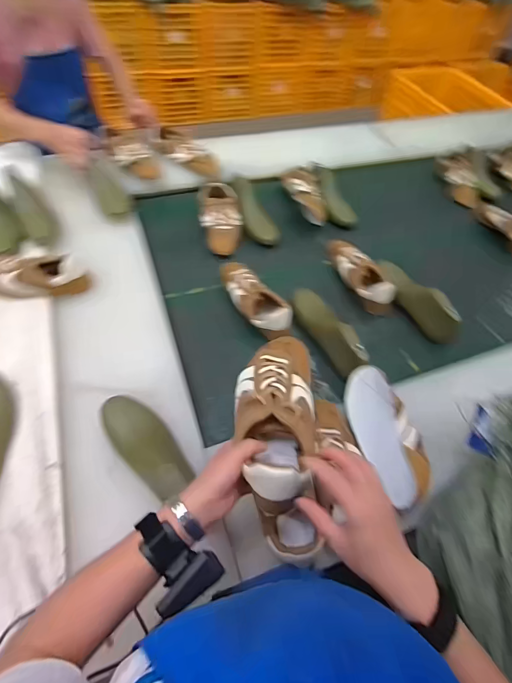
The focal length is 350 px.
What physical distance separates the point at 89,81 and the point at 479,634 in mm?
1673

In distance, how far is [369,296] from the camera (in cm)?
87.1

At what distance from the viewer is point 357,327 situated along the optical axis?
2.924ft

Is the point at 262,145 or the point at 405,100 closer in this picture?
the point at 262,145

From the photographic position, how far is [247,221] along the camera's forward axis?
3.348ft

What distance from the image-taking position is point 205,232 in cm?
101.7

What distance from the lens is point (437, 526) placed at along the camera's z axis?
540mm

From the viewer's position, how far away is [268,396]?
1.499 ft

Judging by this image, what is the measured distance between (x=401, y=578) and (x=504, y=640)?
0.948 feet

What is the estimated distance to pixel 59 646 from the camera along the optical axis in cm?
30.5

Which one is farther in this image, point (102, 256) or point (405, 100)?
point (405, 100)

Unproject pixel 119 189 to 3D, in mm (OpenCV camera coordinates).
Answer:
(-380, -424, 967)

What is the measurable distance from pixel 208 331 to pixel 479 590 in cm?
77.6

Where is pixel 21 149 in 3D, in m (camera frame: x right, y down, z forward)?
(-0.739, -0.605, 1.094)

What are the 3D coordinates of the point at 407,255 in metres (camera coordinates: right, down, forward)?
(0.595, -0.337, 1.366)

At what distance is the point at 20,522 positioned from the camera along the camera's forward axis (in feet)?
1.785

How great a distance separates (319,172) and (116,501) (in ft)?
3.556

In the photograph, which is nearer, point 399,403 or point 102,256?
point 399,403

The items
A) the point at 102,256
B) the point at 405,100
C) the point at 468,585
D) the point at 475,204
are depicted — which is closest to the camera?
the point at 468,585

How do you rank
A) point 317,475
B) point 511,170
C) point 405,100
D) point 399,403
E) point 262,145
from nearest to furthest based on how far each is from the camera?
point 317,475 → point 399,403 → point 511,170 → point 262,145 → point 405,100

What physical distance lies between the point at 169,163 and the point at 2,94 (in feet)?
1.832

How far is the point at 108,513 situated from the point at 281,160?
1449 millimetres

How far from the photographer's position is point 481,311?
115.3 cm
